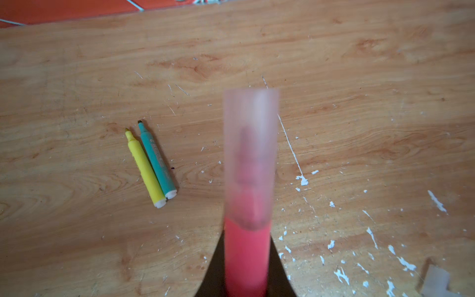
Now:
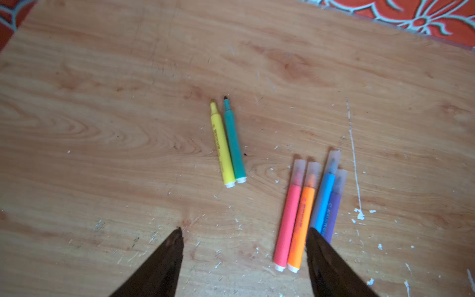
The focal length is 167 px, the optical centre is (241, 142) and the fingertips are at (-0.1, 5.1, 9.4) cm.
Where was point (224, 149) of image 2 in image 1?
[145, 171]
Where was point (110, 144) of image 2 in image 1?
[35, 212]
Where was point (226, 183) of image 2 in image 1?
[154, 204]
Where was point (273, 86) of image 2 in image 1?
[187, 91]
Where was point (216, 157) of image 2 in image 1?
[143, 182]
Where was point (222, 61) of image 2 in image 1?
[132, 89]
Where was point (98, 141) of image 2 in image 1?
[21, 214]
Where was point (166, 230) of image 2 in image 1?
[107, 276]
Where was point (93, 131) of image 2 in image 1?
[15, 206]
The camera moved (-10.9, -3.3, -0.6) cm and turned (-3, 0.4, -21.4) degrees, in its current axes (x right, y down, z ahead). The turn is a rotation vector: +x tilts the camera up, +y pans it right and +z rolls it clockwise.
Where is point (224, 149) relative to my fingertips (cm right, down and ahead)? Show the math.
Match in image 1: (145, 171)
Lens distortion: small
Corrected for the turn = (145, 171) rotated by (3, -0.4, 21.4) degrees = (141, 125)
Shift in x = 141 - 224 = -83 px
Pixels from centre = 141 - 241 = -100 px
Depth = (focal length * move right - pixels from centre * move ahead) / shift = (167 * (-10.9) - (-100) * (-0.6)) / (-83) = (-1820.3 - 60) / (-83) = -1880.3 / (-83) = 22.7 cm
Right of the camera ≈ -2.3 cm
Down from the camera ≈ 0.8 cm
Offset = (right, down, depth) - fingertips = (-2.3, 0.8, 22.7) - (-0.1, 5.1, 9.4) = (-2.2, -4.3, 13.3) cm
Would closing now pinch that exact spot? no
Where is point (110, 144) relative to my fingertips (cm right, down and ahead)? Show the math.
Match in image 1: (35, 212)
Lens distortion: small
Corrected for the turn = (35, 212) rotated by (3, -0.4, 21.4) degrees = (24, 123)
Shift in x = 24 - 110 = -86 px
Pixels from centre = 24 - 241 = -217 px
Depth = (focal length * move right - pixels from centre * move ahead) / shift = (167 * (-10.9) - (-217) * (-0.6)) / (-86) = (-1820.3 - 130.2) / (-86) = -1950.5 / (-86) = 22.7 cm
Right of the camera = (x - centre x) * depth / focal length = (110 - 241) * 22.7 / 167 = -17.8 cm
Down from the camera = (y - centre y) * depth / focal length = (144 - 142) * 22.7 / 167 = 0.3 cm
Offset = (right, down, depth) - fingertips = (-17.8, 0.3, 22.7) - (-0.1, 5.1, 9.4) = (-17.7, -4.8, 13.3) cm
Would closing now pinch that exact spot? no
